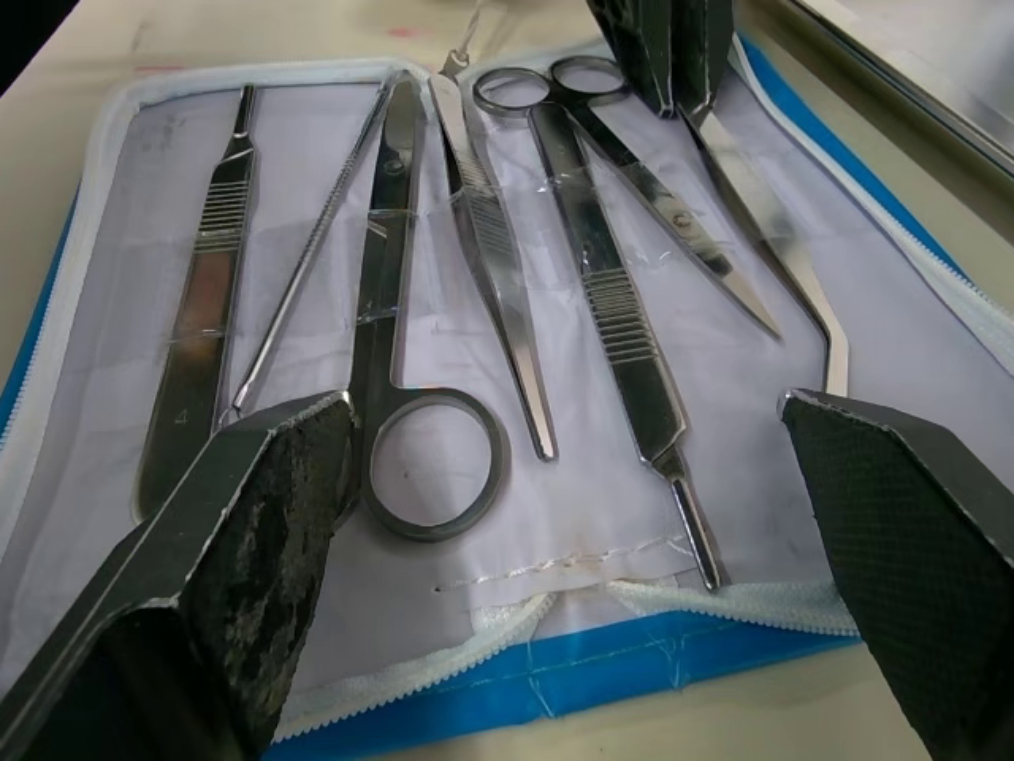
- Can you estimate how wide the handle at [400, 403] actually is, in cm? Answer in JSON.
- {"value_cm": 2.3}
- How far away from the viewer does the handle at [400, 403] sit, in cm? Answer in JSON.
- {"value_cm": 10.7}
